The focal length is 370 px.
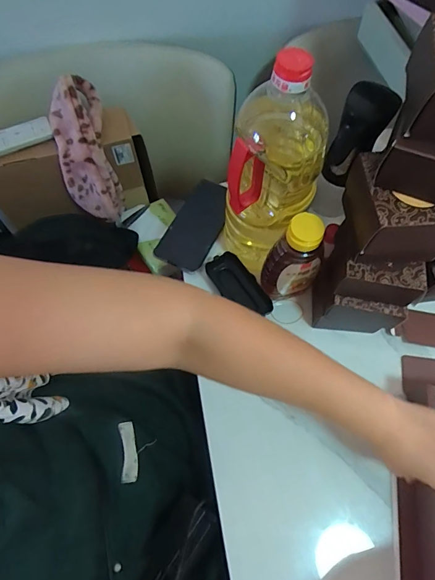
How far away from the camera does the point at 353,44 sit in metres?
0.665

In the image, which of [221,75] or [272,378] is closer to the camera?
[272,378]

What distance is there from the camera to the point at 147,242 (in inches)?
26.73

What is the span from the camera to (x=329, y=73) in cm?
69.8

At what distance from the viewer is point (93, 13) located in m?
0.540

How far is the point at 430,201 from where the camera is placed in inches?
12.75

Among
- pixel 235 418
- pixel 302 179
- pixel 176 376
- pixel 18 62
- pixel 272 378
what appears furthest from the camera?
pixel 18 62

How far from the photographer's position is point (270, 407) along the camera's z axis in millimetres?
483

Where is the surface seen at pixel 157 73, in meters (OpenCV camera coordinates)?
(-0.112, -0.404, 0.686)

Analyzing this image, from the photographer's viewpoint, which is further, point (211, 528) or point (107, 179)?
point (107, 179)

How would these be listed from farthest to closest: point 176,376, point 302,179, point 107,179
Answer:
point 107,179 → point 176,376 → point 302,179

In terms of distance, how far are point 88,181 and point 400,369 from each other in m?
0.558

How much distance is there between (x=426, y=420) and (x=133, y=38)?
0.739 m

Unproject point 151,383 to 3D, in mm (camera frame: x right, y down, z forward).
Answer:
(-97, 137, 538)

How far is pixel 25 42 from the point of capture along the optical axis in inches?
24.63

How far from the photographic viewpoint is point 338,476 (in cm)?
44.7

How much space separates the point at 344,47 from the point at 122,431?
0.739 metres

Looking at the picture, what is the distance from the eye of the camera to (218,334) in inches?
12.62

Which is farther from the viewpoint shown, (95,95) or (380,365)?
(95,95)

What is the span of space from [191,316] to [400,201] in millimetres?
212

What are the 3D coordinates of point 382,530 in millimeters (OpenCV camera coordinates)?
(187, 273, 417)

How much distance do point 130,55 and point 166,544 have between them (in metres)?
0.777

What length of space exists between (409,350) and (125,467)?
0.399 metres
